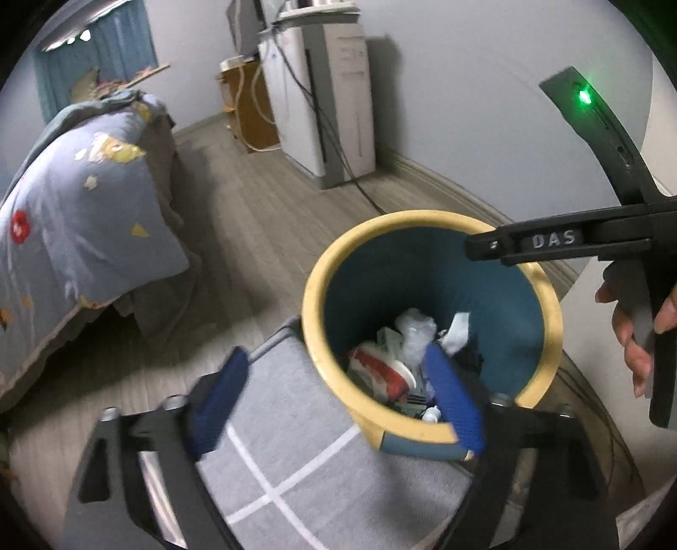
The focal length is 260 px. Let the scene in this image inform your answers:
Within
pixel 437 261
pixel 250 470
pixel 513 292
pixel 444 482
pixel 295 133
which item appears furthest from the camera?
pixel 295 133

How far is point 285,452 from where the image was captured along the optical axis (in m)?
0.18

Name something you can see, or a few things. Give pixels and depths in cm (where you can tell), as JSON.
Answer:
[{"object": "white appliance", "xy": [334, 102], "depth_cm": 65.2}, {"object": "blue patterned quilt", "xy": [76, 220]}, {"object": "crumpled clear plastic bag", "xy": [417, 332]}]

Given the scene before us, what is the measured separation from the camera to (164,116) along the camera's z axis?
3.349 feet

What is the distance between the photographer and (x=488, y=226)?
27.4cm

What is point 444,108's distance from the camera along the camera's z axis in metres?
0.55

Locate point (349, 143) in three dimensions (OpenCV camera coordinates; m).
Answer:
(0.034, -0.451, 0.777)

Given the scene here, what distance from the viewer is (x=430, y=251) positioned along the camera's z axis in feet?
1.08

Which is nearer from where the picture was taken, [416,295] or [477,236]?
[477,236]

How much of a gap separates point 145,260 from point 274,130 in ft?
3.56

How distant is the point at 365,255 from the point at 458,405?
23.8 centimetres

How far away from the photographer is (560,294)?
1.565 feet

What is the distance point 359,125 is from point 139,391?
98.9 centimetres

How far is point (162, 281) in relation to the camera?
50.9cm

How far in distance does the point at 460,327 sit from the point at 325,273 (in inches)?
8.19

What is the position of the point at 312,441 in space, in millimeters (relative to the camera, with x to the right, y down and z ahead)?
(-21, 132, 183)

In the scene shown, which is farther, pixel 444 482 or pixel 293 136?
pixel 293 136

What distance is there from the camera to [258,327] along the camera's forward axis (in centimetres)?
53.4
